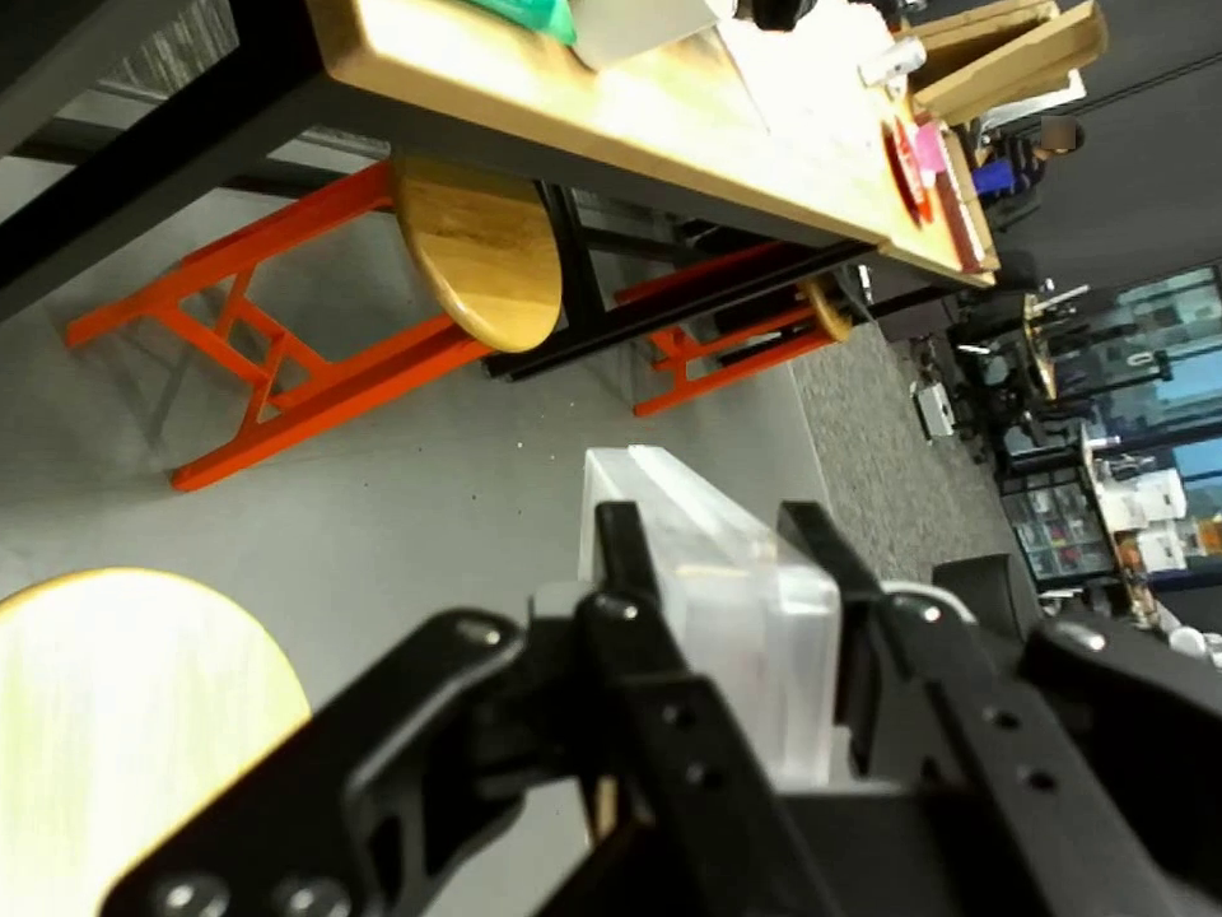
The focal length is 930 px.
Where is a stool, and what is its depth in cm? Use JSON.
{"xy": [472, 218], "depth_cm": 115.7}
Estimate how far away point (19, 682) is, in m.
0.59
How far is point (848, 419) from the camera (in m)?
3.81
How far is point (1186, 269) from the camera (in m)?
4.87
